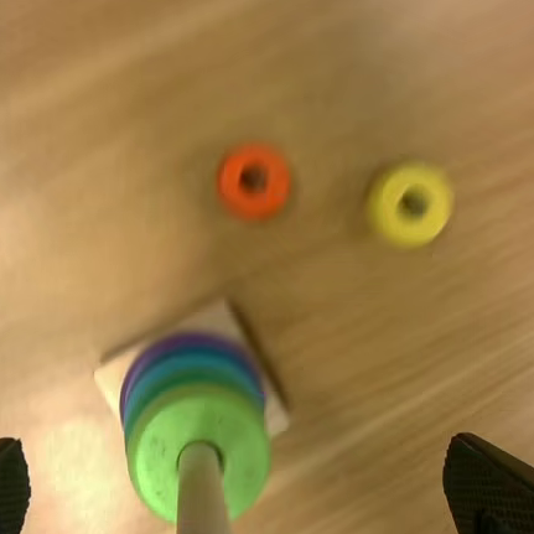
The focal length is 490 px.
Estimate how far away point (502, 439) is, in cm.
31.0
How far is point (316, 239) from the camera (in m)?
0.30
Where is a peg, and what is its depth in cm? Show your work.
Location: (202, 517)
Opposite edges: (177, 515), (227, 515)
Span in the image = 227 - 177 = 50 px
Actual span ~ 1.3 cm
Depth = focal length * actual span / span in the image = 490 * 1.3 / 50 = 12.7 cm
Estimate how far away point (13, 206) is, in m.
0.28
